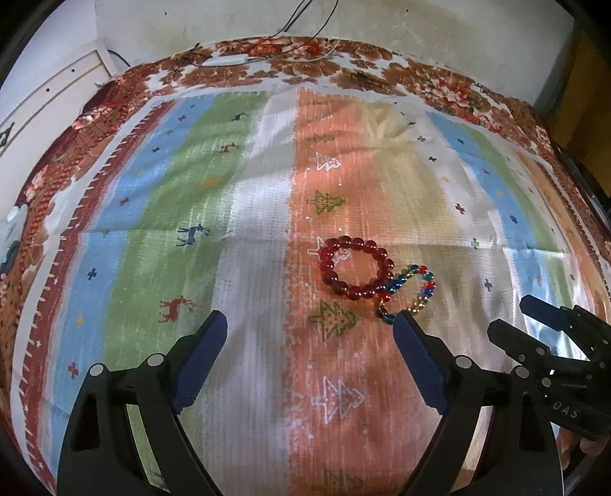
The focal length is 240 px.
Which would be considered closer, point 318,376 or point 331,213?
point 318,376

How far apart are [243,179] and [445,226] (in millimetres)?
256

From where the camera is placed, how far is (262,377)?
0.527 feet

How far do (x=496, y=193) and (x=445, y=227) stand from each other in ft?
0.64

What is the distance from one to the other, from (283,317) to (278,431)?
96 millimetres

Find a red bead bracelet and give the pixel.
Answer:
(329,269)

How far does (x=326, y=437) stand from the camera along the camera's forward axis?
0.14 metres

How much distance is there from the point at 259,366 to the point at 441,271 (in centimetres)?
20.3

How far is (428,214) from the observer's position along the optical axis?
265mm

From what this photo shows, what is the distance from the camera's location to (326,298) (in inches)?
8.05

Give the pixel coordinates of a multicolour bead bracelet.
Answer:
(428, 290)

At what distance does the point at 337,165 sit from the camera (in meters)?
0.30

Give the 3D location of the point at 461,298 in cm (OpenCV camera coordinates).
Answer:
(16.3, 5.0, 21.1)

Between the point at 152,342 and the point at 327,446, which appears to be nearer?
the point at 327,446

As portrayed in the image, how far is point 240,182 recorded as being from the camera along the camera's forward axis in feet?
0.87

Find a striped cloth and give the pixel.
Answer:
[153, 229]

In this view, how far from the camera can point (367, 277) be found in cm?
21.8

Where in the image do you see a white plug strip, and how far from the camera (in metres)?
[229, 60], 0.519 metres

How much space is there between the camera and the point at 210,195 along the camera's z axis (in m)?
0.25

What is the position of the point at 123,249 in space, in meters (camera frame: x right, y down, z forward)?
(-0.211, -0.003, 0.204)

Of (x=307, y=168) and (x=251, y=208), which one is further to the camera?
(x=307, y=168)
